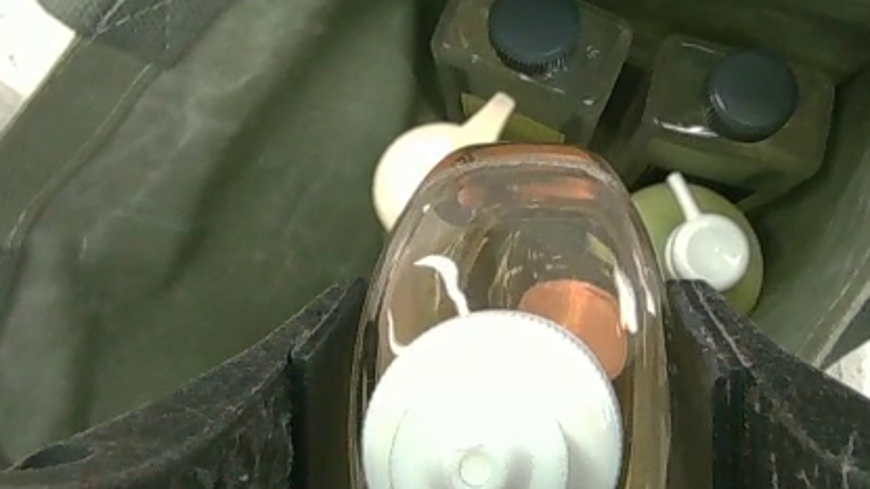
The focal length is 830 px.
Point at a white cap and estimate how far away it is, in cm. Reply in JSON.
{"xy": [504, 418], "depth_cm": 9.7}
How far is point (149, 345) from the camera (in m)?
0.278
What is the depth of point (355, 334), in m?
0.129
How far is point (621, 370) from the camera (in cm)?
12.2
